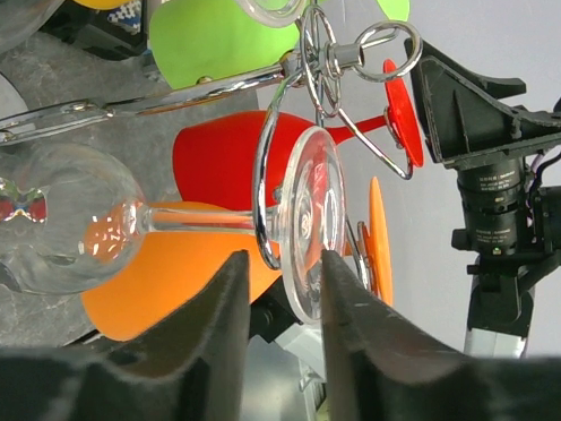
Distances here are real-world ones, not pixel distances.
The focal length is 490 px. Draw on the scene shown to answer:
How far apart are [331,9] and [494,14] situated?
259mm

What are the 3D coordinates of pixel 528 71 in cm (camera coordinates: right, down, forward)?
(36.9, -20.6, 70.7)

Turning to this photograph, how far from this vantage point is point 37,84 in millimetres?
464

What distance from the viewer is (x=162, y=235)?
273 mm

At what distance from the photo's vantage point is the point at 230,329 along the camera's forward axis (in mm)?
93

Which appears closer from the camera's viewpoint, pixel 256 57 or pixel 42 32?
pixel 256 57

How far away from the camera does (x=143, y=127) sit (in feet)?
1.938

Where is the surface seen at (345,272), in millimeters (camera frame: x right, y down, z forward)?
(16, 15, 121)

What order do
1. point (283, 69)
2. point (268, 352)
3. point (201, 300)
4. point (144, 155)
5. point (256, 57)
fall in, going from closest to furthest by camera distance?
point (201, 300), point (283, 69), point (256, 57), point (144, 155), point (268, 352)

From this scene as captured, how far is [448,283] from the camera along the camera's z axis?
0.823 metres

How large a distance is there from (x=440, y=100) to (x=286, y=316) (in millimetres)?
319

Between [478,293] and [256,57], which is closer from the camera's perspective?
[256,57]

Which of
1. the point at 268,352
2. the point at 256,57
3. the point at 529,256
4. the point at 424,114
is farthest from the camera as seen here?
the point at 268,352

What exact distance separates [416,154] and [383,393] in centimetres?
28.7

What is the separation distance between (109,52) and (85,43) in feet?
0.091

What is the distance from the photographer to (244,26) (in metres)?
0.327

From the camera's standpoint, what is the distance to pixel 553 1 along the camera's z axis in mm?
677

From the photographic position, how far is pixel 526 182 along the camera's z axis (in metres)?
0.416

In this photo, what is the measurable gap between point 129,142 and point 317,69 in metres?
0.385

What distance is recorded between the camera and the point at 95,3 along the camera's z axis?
29.2 centimetres

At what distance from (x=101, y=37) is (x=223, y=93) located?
30.3 centimetres

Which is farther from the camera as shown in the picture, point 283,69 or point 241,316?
point 283,69

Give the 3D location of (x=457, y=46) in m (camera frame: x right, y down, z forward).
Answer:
(0.275, -0.254, 0.743)
